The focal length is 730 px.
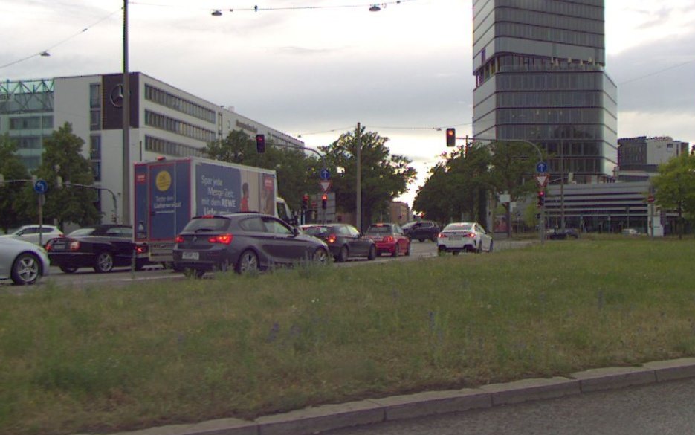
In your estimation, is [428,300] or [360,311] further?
[428,300]

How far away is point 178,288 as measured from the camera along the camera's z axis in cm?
955

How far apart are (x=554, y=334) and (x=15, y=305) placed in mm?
5645

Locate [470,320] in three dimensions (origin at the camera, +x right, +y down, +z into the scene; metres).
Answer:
(1.33, 1.08, 8.11)

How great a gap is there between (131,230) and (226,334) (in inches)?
544

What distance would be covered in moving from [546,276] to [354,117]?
66.5m

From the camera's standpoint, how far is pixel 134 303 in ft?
25.3

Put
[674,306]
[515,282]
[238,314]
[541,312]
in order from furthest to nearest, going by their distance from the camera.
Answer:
[515,282], [674,306], [541,312], [238,314]

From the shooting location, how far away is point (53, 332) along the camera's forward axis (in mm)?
6459

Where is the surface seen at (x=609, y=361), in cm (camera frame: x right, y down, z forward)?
(233, 124, 678)

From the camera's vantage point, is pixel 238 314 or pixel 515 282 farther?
pixel 515 282

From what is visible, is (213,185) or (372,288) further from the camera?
(213,185)

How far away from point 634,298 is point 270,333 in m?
5.81

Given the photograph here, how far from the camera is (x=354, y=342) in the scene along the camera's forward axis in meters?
6.75

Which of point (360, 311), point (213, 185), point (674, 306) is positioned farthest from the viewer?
point (213, 185)

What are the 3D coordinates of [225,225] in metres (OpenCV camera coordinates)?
(-2.56, 0.17, 15.15)

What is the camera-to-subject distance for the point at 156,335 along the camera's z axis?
6629 millimetres

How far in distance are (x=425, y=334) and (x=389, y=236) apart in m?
25.8

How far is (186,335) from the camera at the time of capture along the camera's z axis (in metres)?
6.59

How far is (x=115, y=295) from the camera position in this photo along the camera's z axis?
8.71 meters

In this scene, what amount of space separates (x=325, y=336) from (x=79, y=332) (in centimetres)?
227

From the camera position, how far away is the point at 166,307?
26.3 ft

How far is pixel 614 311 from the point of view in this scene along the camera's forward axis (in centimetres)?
910
